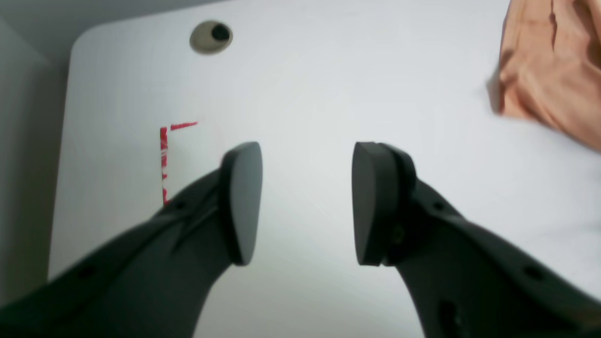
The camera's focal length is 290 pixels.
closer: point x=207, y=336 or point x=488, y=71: point x=207, y=336
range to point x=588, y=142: 32.3 centimeters
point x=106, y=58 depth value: 47.1 centimeters
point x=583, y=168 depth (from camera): 31.4 centimeters
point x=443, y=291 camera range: 7.1 centimeters
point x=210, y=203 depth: 8.8 centimeters
